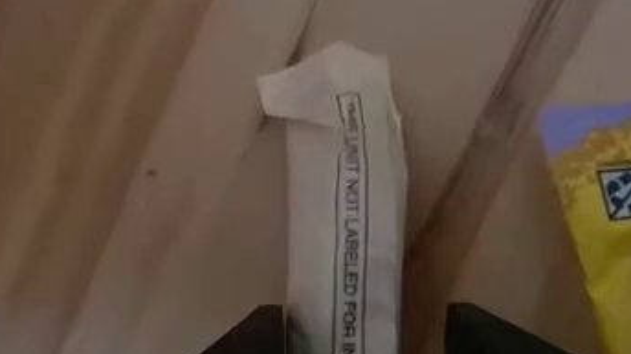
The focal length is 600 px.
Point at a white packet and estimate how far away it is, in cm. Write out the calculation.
Position in the image: (329, 94)
Edges: (289, 284), (400, 277)
Apparent size = √((400 − 289)² + (284 − 277)²) = 111 px
Actual size ≈ 2.0 cm
Distance from the camera = focal length × actual size / apparent size = 600 × 2.0 / 111 = 10.8 cm
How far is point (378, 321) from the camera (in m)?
0.10
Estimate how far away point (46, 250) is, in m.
0.13
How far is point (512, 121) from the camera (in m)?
0.11
